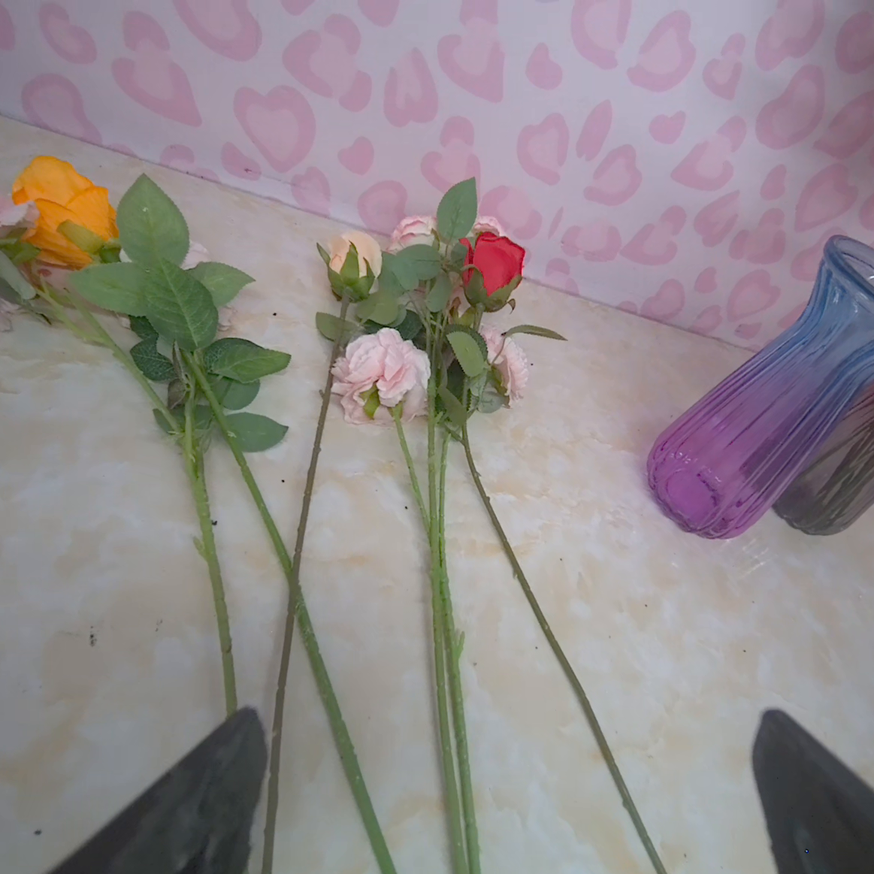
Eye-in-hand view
> From the viewpoint of someone facing the lens, which side is the red rose seen at x=495, y=255 on when compared to the vase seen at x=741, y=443, right or left?
A: left B: right
B
> If only the right half of the picture were blacked out, would the vase be mostly blacked out too?
A: yes B: no
A
> If you crop this photo from the top edge downward, is the red rose seen at x=495, y=255 the last of the two to be cut away, compared with the vase?
A: no B: yes
A
